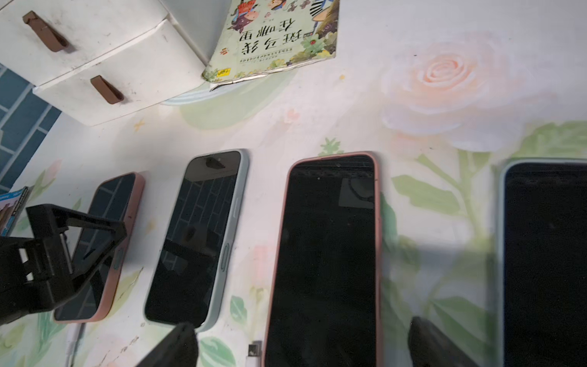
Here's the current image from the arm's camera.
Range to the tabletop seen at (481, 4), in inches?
8.9
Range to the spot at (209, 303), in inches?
7.9
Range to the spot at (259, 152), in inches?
10.2
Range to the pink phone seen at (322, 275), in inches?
6.8
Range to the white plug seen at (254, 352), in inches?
7.0
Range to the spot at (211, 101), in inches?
13.1
